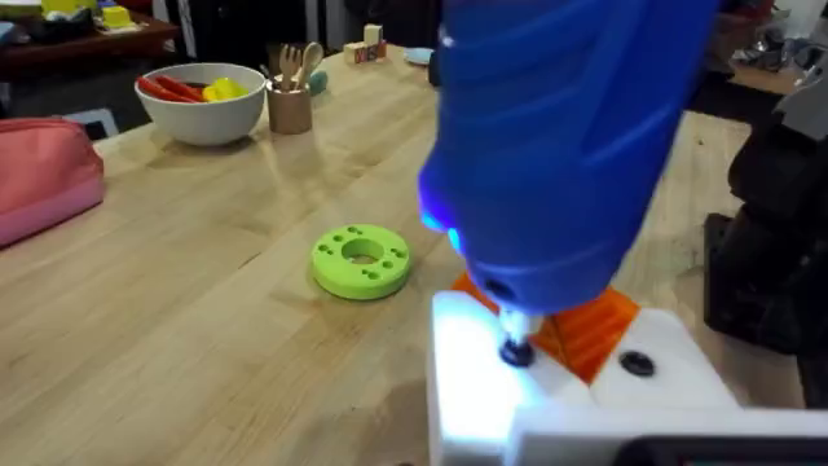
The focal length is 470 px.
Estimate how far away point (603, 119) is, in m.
0.093
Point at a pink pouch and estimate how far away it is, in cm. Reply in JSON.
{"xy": [45, 175], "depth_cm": 43.6}
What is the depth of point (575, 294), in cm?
12.3
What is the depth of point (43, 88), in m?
2.562
